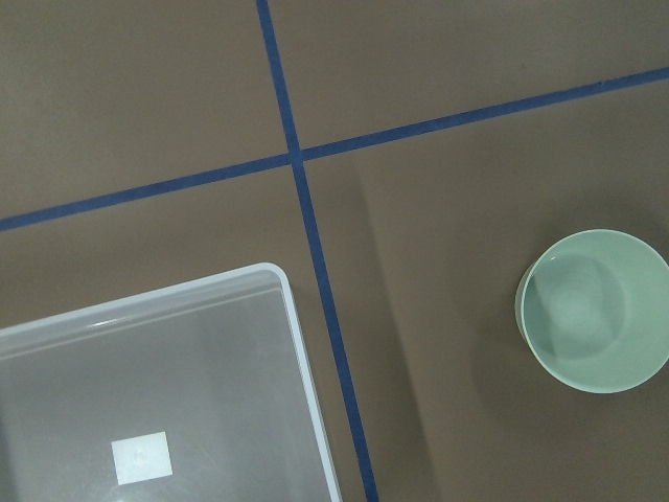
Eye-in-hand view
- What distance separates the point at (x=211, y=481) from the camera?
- 39.7 cm.
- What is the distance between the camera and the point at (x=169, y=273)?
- 40.8 cm.
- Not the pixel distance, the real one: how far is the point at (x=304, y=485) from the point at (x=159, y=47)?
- 38.9 cm.
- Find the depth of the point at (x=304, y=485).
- 39.8 cm.
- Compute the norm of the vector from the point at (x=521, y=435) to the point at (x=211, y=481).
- 25.7 cm.
